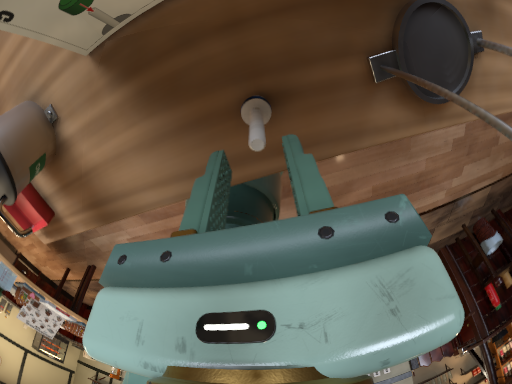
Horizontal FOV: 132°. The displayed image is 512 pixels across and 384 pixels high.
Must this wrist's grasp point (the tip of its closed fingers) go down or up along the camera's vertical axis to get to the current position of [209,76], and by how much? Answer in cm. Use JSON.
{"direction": "up", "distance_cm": 9.7}

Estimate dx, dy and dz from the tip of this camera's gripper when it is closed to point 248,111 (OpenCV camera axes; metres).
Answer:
(-0.008, -0.058, 0.070)

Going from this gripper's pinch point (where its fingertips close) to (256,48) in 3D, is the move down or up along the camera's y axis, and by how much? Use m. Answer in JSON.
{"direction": "up", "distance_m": 0.119}

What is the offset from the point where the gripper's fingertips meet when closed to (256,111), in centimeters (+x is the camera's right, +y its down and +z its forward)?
(0.1, -5.3, 5.6)

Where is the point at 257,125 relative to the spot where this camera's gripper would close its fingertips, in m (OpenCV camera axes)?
(0.001, -0.029, 0.026)

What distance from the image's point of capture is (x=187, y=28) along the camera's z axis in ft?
0.57

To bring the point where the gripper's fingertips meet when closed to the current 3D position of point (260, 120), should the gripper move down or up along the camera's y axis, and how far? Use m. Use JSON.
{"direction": "up", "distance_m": 0.038}

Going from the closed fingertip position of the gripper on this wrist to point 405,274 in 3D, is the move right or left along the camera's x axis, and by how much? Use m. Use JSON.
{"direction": "right", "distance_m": 0.035}

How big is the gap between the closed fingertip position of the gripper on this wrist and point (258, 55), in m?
0.12

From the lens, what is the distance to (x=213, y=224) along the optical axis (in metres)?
0.10

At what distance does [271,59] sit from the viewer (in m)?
0.20

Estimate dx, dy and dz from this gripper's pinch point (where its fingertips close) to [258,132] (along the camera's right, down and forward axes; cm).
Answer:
(0.2, -2.0, 1.5)

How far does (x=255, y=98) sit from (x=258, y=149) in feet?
0.26

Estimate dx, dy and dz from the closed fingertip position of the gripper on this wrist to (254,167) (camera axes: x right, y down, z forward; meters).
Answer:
(-0.002, -0.006, 0.132)

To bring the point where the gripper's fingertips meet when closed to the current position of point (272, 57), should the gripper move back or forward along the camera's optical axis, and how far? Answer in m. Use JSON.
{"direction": "forward", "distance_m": 0.047}

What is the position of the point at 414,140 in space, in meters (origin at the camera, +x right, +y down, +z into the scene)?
(0.971, -0.315, 1.095)

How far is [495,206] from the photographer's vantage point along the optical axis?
4.965 feet

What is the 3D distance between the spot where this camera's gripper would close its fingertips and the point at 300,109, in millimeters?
119
